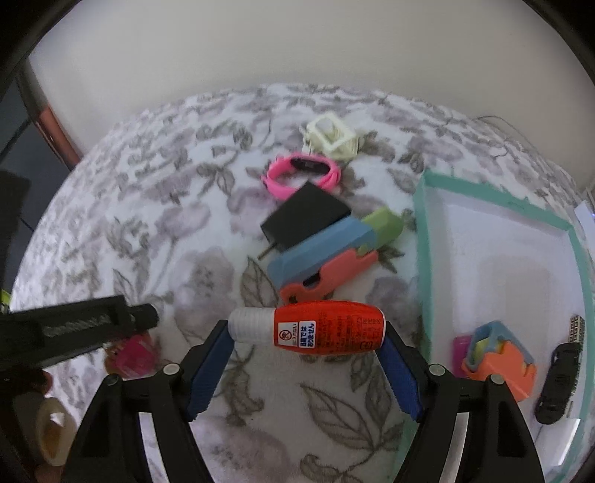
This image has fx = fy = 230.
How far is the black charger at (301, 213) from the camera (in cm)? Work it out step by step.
Physical size ≈ 5.4 cm
Opposite edges: (264, 234), (334, 195)
Size in the image = √((334 - 264)² + (234 - 195)²) = 80 px
Depth = focal length · physical size / size in the image = 230 · 5.4 / 80 = 15.5 cm
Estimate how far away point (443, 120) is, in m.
0.239
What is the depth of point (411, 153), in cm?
20.3
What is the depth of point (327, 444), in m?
0.107
